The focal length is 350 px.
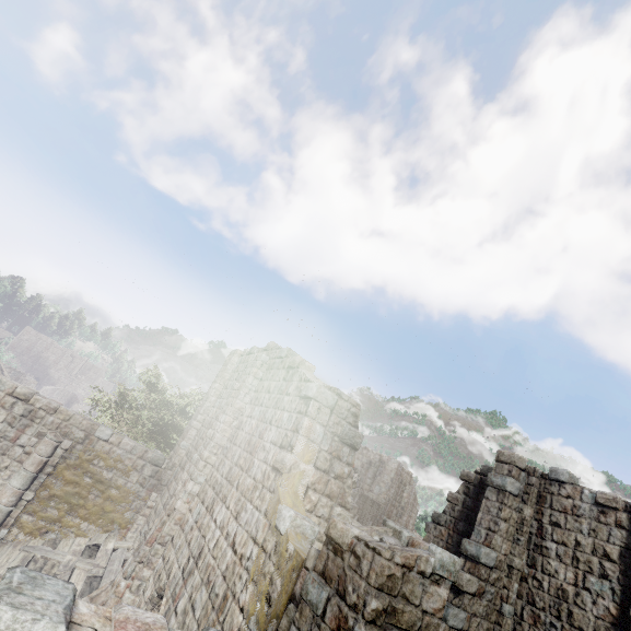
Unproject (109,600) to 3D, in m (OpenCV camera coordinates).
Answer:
(-6.16, 8.61, 10.67)

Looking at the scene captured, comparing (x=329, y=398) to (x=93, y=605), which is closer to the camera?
(x=93, y=605)

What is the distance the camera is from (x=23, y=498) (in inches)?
535

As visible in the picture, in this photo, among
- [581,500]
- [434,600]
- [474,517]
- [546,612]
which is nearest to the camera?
[434,600]

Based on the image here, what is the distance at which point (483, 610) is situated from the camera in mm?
11037

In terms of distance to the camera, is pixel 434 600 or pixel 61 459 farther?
pixel 61 459

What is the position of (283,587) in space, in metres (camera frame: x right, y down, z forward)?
(-0.54, 4.61, 5.99)

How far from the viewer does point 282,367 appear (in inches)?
487

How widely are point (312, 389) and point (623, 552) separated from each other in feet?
32.4

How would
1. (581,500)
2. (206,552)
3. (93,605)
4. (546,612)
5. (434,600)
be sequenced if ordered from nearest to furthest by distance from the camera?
(93,605) → (434,600) → (206,552) → (546,612) → (581,500)

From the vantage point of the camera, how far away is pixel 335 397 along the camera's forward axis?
9.54 m

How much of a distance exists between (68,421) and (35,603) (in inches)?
556

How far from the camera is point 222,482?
424 inches

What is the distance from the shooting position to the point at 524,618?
35.7 feet

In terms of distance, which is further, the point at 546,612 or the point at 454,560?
the point at 546,612

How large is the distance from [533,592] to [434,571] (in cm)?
970

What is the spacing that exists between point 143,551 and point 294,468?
699 cm

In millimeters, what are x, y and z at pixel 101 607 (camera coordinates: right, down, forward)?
(-2322, 3184, 3860)

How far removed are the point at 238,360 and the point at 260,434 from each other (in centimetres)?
816

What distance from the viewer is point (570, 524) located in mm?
11253

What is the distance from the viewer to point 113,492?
49.8 ft

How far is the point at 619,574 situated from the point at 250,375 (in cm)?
1241

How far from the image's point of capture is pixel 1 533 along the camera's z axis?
13.2 meters
